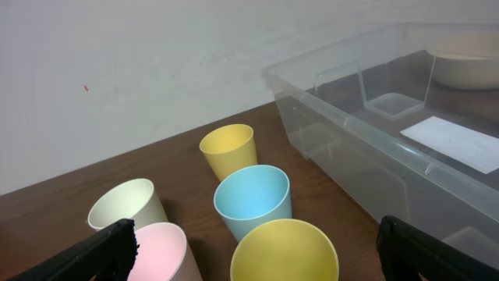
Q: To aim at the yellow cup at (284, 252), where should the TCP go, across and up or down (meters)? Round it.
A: 0.03 m right, then 0.12 m down
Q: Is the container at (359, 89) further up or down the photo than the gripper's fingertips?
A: up
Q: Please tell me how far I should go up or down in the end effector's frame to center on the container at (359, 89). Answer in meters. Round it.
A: 0.05 m down
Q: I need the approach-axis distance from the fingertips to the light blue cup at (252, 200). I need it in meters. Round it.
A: 0.18 m
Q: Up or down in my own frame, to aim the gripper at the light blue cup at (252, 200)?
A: down
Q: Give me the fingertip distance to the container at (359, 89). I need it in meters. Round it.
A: 0.43 m
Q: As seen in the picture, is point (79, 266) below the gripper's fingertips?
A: yes
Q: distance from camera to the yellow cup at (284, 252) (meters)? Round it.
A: 0.22 m
